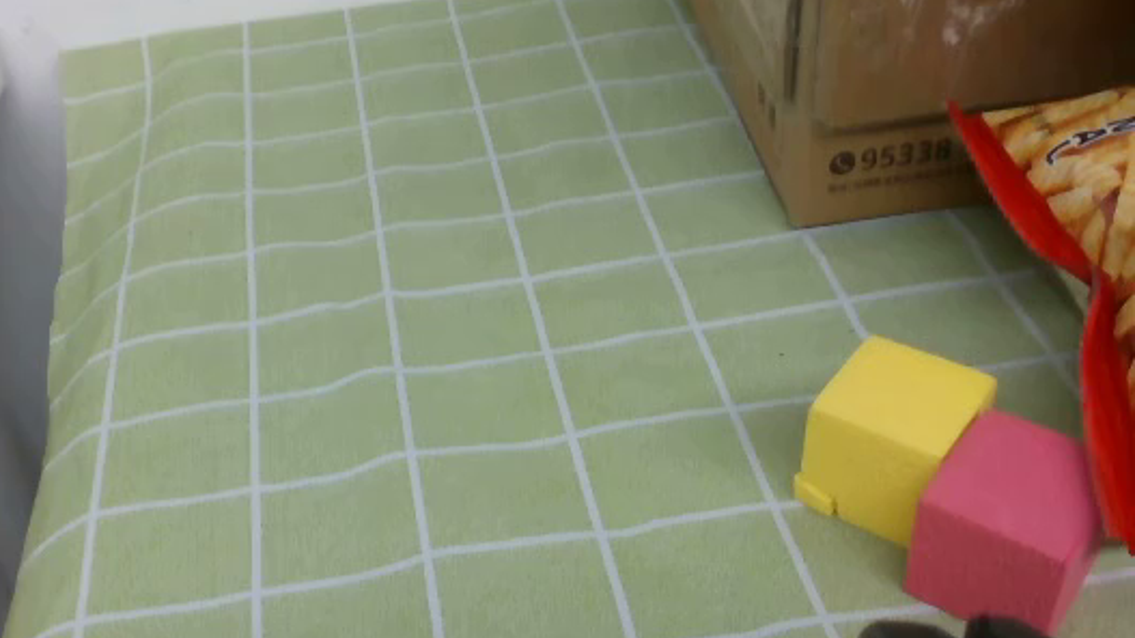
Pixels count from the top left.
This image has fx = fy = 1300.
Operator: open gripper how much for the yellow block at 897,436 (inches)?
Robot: 1.4 inches
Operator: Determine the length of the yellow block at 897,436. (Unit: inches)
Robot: 2.0 inches
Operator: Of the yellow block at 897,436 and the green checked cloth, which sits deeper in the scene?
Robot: the green checked cloth
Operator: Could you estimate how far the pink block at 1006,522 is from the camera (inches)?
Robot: 12.2 inches
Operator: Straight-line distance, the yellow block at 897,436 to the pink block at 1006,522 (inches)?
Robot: 1.4 inches
